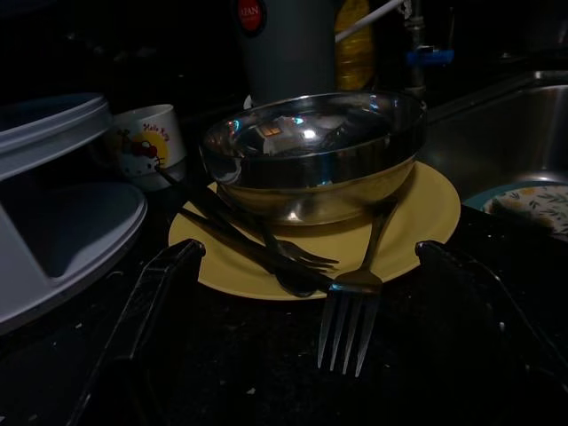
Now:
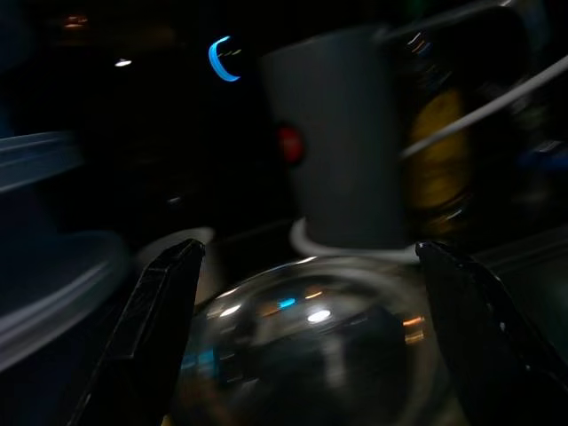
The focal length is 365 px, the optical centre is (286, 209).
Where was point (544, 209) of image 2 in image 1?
[423, 96]
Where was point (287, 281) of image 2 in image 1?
[277, 112]
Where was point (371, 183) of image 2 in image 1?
[317, 54]
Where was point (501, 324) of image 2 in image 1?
on the gripper
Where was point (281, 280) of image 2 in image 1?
[273, 111]
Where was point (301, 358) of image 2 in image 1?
[305, 157]
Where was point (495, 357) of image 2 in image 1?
on the gripper
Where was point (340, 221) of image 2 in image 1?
[292, 89]
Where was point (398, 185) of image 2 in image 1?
[333, 62]
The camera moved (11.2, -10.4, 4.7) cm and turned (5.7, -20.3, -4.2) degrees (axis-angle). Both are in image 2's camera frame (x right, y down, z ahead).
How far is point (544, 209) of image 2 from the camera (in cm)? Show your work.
In image 1: (423, 96)
Lens distortion: small
Without the rotation = (423, 96) rotated by (-5.7, 20.3, 4.2) degrees = (604, 131)
Disparity in y = 131 - 209 = -78 px
Pixels from centre = 131 - 209 = -78 px
Depth = (focal length · move down - pixels from centre · move ahead) / disparity = (365 · (-10.4) - (-78) · 4.7) / (-78) = (-3796 - (-366.6)) / (-78) = -3429.4 / (-78) = 44.0 cm
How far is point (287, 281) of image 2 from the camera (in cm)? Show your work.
In image 1: (277, 112)
Lens distortion: small
Without the rotation = (277, 112) rotated by (-5.7, 20.3, 4.2) degrees = (416, 150)
Disparity in y = 150 - 281 = -131 px
Pixels from centre = 150 - 209 = -59 px
Depth = (focal length · move down - pixels from centre · move ahead) / disparity = (365 · (-10.4) - (-59) · 4.7) / (-131) = (-3796 - (-277.3)) / (-131) = -3518.7 / (-131) = 26.9 cm
